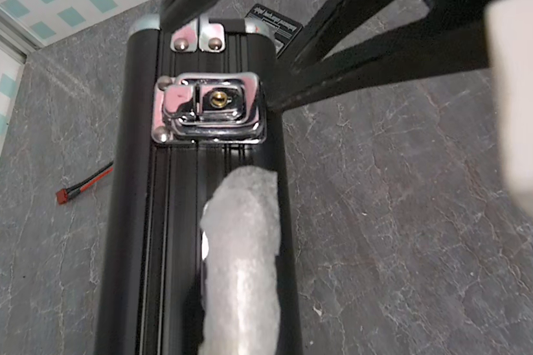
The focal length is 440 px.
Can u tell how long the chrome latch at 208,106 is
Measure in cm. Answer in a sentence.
That's around 3.8 centimetres.
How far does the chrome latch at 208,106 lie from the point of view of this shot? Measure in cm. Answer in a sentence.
I'd estimate 15.0 centimetres.
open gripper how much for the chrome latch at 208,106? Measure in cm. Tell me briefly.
2.4 centimetres wide.
